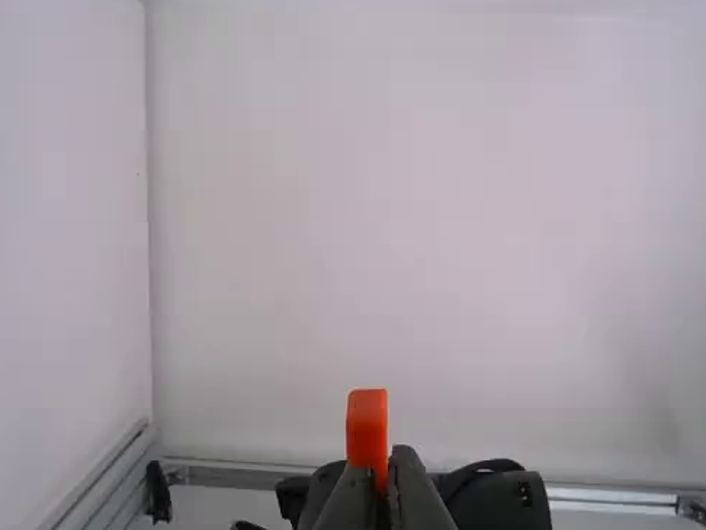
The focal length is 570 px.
Relative to the camera, the point at (16, 185) sits at a depth of 0.617 m.
The distance between the lens and the point at (413, 125) is 0.906 m.
The camera's distance to the point at (228, 408) comes out to 1.013 m.
The depth of the point at (79, 310) is 0.755 m.
